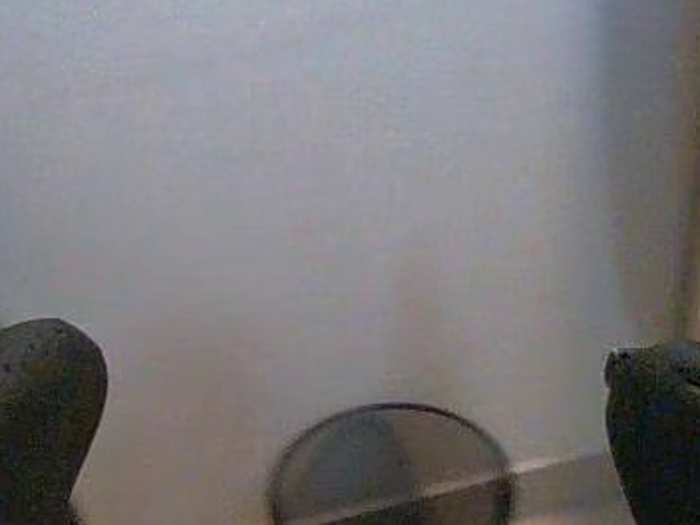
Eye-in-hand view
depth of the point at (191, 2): 652 millimetres
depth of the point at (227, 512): 894 millimetres
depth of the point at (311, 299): 804 millimetres
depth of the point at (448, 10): 701 millimetres
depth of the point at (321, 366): 842 millimetres
